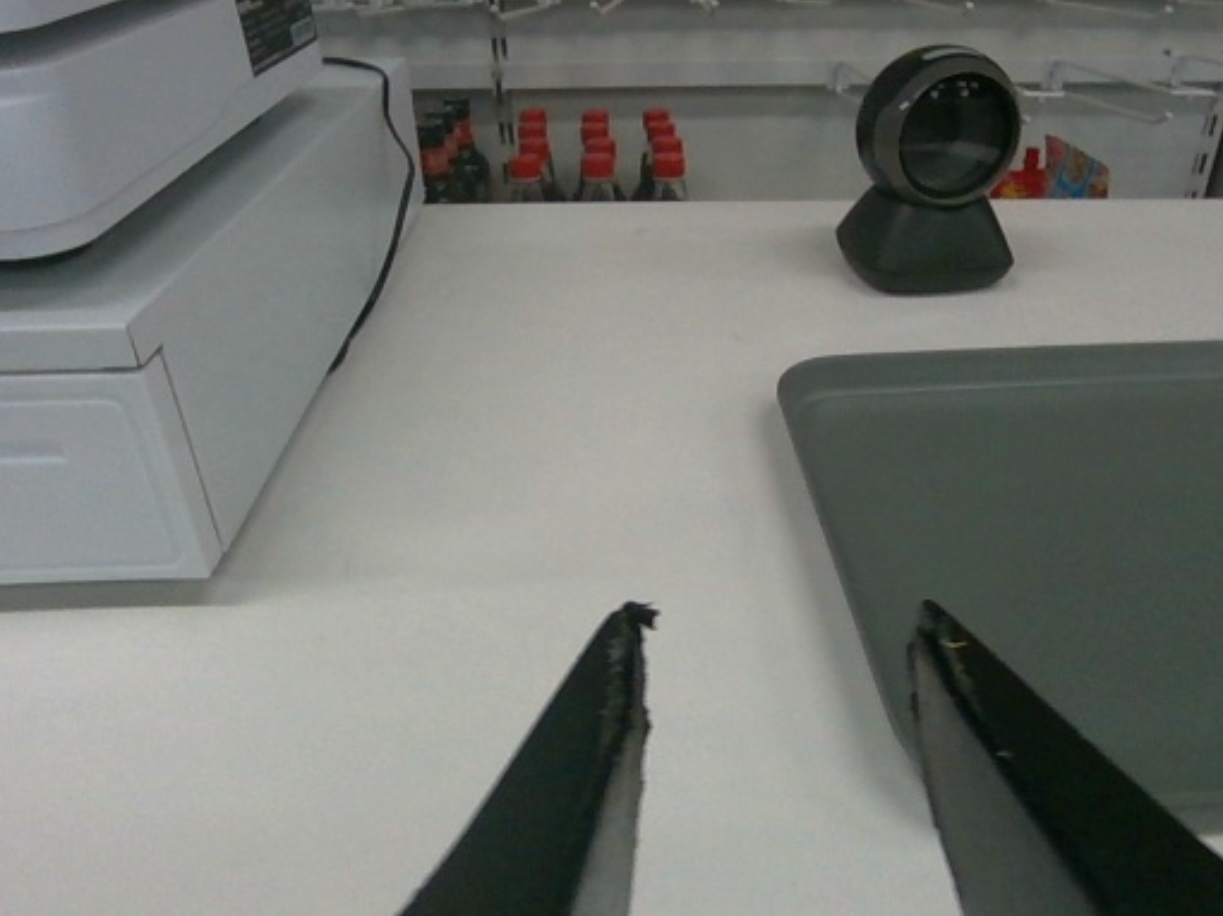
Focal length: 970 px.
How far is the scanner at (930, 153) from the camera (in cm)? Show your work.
Physical span ~ 14.0 cm
Opposite edges: (920, 293), (939, 47)
Apparent span = sqrt((939 - 920)**2 + (293 - 47)**2) = 247 px
Distance = focal length * physical span / apparent span = 970 * 14.0 / 247 = 55.0 cm
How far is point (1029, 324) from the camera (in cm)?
55.4
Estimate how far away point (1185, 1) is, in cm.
116.5
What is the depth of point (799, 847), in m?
0.26
